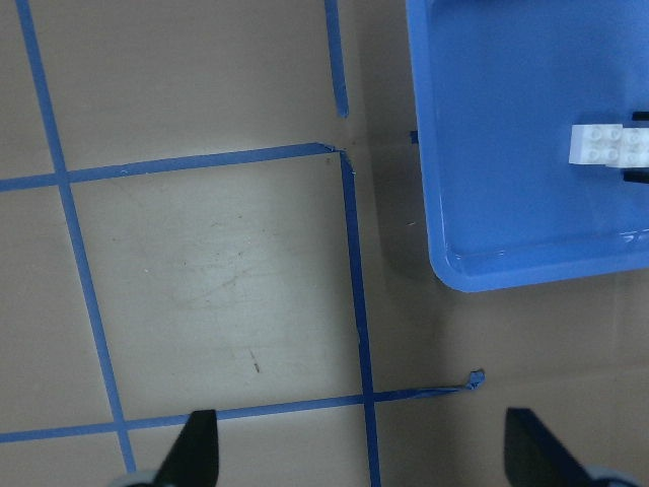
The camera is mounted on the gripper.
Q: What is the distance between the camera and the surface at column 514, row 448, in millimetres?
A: 137 millimeters.
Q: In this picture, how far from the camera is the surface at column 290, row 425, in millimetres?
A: 457 millimeters.
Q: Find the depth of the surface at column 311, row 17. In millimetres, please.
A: 374 millimeters.
